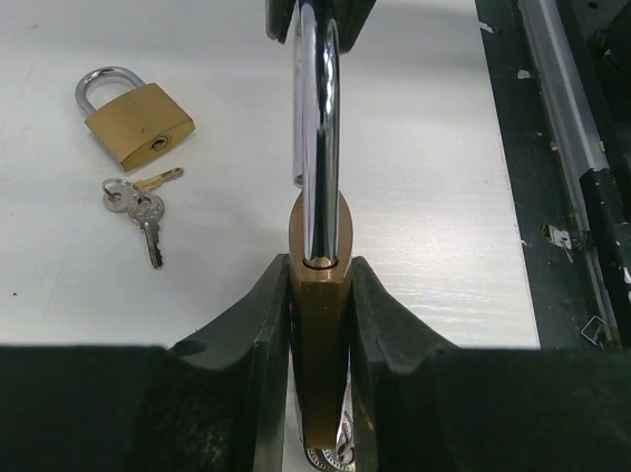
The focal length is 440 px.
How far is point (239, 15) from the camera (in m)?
0.245
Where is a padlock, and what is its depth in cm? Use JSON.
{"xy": [139, 126], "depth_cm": 18.7}
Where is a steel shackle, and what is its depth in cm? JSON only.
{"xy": [314, 166], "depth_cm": 9.2}
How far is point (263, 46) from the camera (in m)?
0.235
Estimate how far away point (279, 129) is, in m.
0.209
